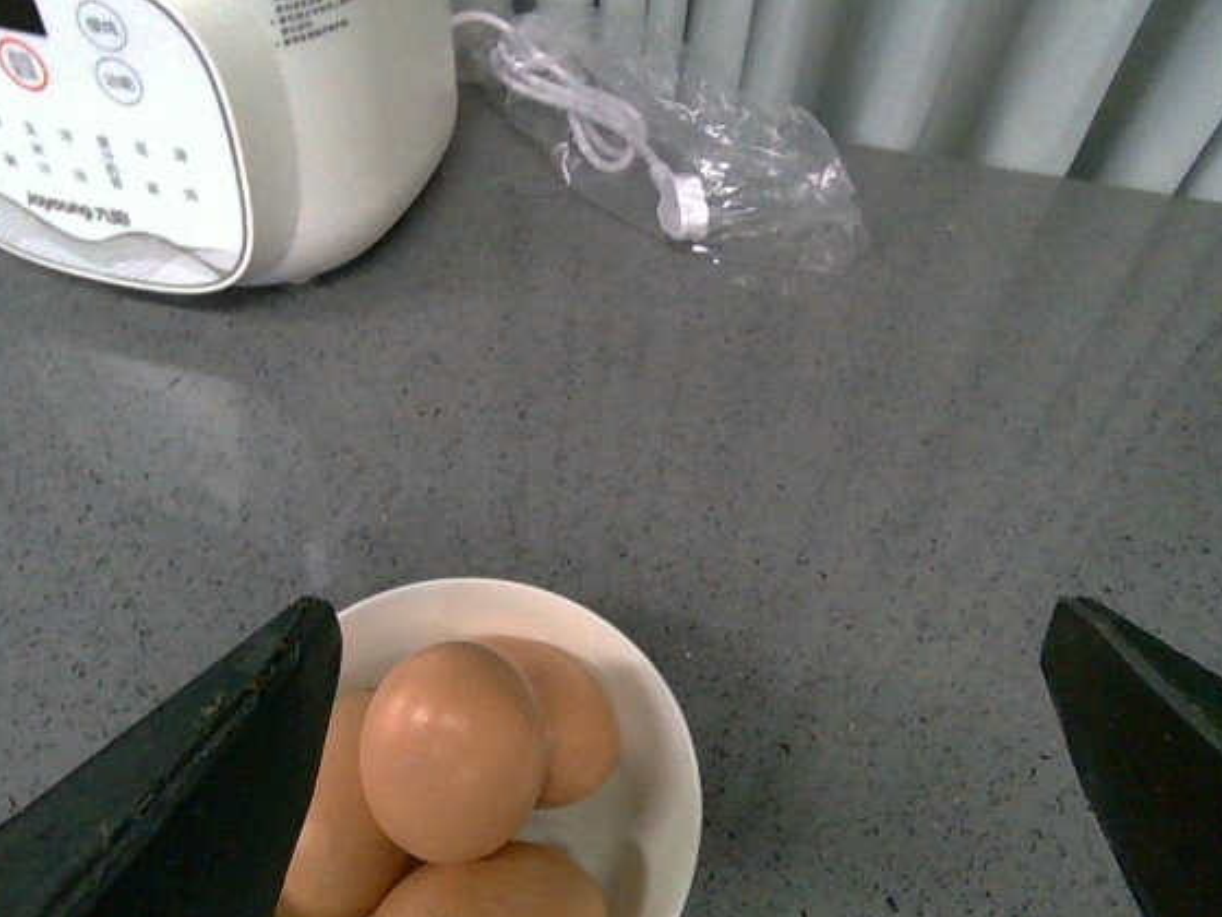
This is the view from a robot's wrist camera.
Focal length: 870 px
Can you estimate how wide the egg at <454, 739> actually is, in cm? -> That'd be about 4.1cm.
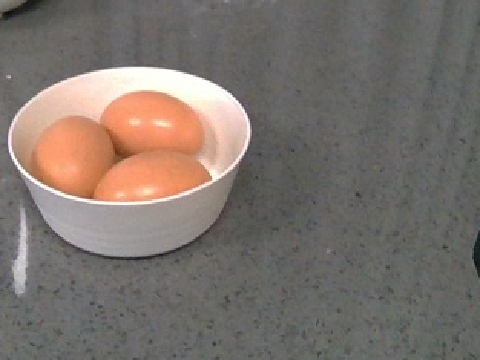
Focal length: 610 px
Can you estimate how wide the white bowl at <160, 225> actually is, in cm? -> That'd be about 11.1cm.
